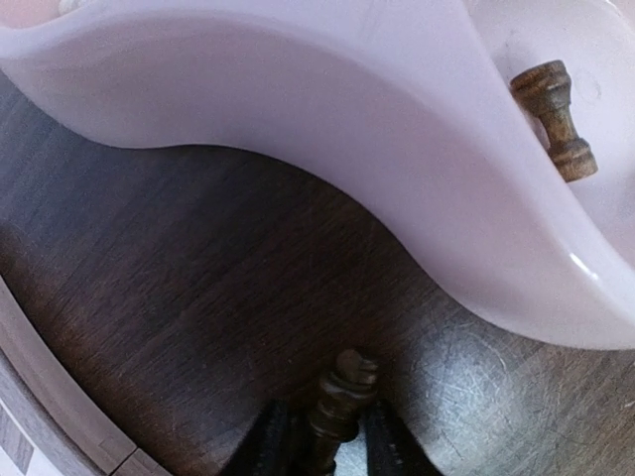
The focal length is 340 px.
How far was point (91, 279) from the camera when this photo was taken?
0.331 feet

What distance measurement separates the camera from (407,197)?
6.6 centimetres

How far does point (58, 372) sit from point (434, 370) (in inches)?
5.44

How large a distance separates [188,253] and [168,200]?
0.71 inches

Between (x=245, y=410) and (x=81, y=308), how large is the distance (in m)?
0.07

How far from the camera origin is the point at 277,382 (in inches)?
3.76

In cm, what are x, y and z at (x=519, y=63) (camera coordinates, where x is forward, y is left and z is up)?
(7.9, -5.8, 5.1)

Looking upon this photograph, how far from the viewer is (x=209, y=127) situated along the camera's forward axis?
0.271 feet

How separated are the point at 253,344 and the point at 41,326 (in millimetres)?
99

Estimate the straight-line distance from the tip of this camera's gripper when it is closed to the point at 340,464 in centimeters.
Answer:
2.2

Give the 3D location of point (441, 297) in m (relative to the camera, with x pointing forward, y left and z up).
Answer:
(0.092, -0.034, -0.018)

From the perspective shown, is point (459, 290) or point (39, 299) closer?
point (459, 290)

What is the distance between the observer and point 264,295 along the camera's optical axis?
0.314 feet

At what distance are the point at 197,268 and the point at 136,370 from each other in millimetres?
47

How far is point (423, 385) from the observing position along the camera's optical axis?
0.302 ft

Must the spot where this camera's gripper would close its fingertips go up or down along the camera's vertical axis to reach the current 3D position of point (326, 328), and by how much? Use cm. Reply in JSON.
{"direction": "up", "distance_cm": 2.8}

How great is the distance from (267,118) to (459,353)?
0.275 feet

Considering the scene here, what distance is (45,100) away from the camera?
0.231 feet

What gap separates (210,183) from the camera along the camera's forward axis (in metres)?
0.10

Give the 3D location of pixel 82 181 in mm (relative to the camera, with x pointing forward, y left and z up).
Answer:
(101, 88, 20)

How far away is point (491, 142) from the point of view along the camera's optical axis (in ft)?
0.14

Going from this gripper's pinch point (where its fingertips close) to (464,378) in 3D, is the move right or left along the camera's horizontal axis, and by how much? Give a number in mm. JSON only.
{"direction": "right", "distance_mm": 42}

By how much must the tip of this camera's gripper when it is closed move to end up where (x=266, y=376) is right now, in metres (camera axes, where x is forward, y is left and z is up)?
(0.004, 0.019, 0.011)
